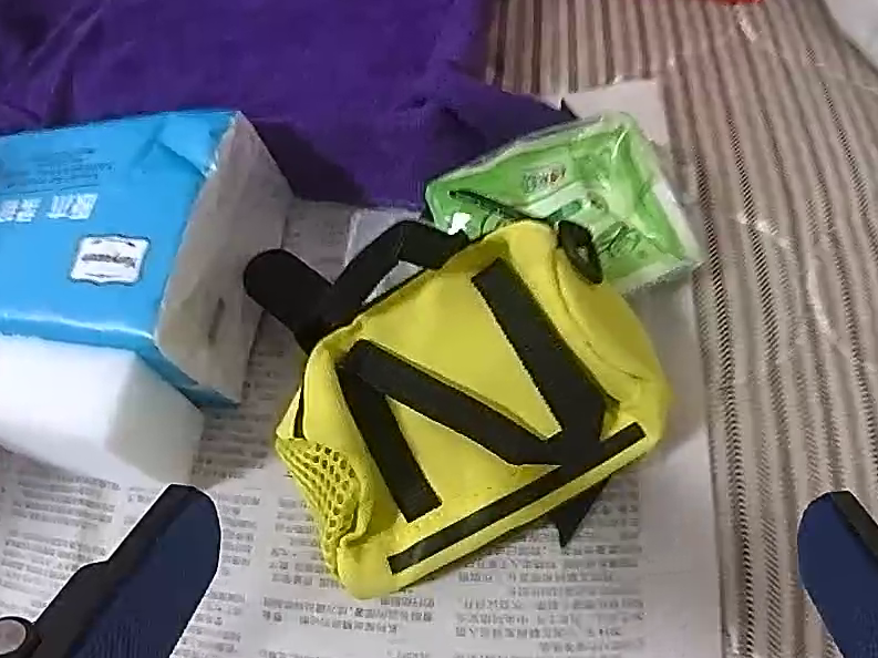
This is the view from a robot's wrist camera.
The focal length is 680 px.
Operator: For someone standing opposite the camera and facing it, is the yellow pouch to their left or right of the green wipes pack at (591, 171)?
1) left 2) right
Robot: 2
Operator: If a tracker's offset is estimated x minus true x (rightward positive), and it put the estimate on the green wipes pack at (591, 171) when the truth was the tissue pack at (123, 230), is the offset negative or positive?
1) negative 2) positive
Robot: 2
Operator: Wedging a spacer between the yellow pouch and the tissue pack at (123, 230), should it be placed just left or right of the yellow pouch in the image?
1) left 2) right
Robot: 1
